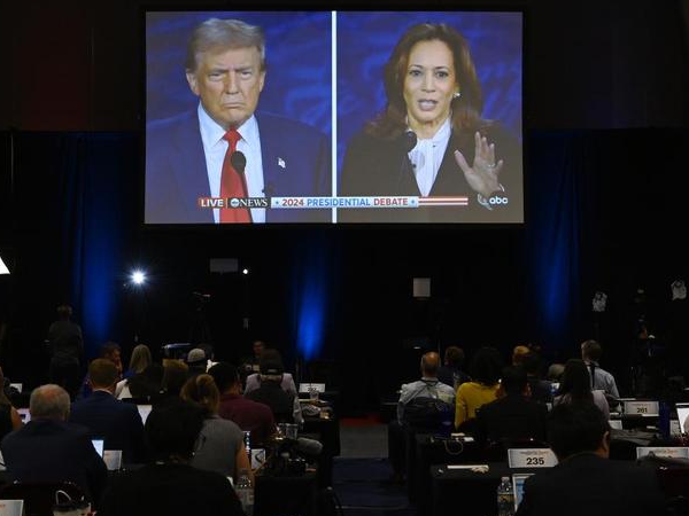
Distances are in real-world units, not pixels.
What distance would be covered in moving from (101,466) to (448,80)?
30.1 ft

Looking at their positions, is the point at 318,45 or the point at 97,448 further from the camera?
the point at 318,45

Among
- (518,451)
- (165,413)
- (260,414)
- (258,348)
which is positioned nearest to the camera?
(165,413)

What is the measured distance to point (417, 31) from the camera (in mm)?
13059

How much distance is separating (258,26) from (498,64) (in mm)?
2859

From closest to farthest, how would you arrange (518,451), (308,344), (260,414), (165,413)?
1. (165,413)
2. (518,451)
3. (260,414)
4. (308,344)

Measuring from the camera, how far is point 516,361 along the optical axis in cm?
939

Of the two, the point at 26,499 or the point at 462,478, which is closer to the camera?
the point at 26,499

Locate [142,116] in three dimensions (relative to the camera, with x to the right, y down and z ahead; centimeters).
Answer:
(-237, -167, 1304)

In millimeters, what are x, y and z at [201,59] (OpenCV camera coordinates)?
(-1685, -2348, 13053)

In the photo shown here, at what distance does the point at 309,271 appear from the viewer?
1468 cm

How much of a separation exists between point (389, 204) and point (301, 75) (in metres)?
1.88

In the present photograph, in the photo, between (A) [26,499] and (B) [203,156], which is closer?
(A) [26,499]

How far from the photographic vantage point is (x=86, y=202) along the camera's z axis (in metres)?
14.7

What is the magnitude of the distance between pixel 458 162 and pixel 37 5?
6.36 m

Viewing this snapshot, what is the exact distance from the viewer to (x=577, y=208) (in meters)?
14.5

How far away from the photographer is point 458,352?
9.82 meters

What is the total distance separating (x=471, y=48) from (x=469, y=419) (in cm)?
668

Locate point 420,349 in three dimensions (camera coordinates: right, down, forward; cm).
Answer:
(99, 118, 1437)

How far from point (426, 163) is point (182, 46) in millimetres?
3195

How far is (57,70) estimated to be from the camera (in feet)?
49.3

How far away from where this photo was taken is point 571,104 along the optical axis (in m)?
14.9

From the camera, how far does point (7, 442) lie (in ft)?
15.4
